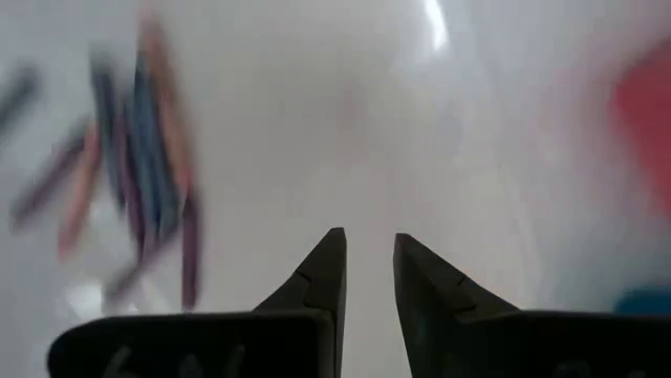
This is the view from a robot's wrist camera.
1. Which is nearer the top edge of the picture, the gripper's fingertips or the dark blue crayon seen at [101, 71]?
The dark blue crayon seen at [101, 71]
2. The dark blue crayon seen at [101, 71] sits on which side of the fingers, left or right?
Left
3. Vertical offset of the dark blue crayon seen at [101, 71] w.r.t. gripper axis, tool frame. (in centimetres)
Up: 5.2 cm
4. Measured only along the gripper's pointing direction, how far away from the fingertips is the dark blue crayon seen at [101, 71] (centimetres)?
10.1 cm
